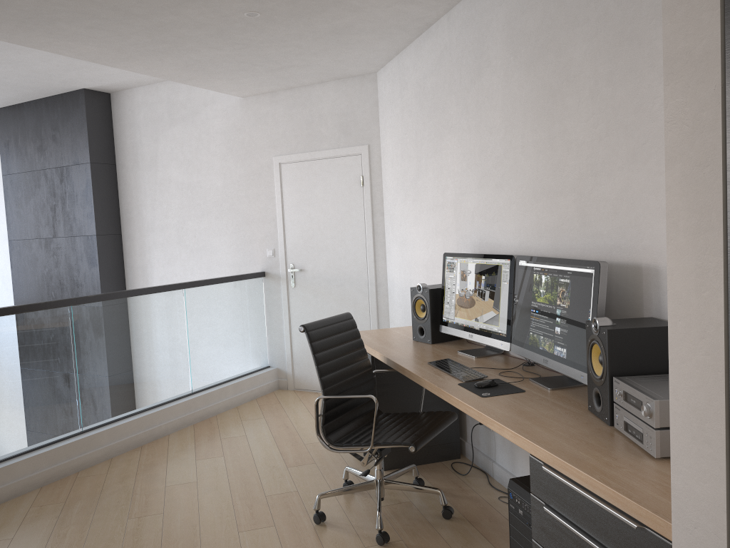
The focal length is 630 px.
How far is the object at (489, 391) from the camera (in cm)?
267.3
